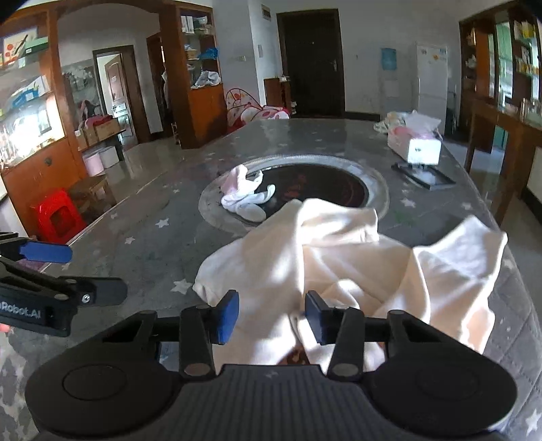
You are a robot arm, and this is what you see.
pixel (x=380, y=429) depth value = 3.4 centimeters
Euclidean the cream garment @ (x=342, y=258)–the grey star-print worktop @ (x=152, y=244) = 24.7 centimeters
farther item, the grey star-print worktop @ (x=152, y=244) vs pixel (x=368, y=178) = pixel (x=368, y=178)
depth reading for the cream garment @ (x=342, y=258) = 24.2 centimeters
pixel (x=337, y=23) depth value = 289.5 centimeters
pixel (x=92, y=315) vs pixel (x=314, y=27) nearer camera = pixel (x=92, y=315)
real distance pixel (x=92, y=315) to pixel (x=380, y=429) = 29.6 centimeters
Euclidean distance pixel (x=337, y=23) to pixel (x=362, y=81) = 111.2 centimeters
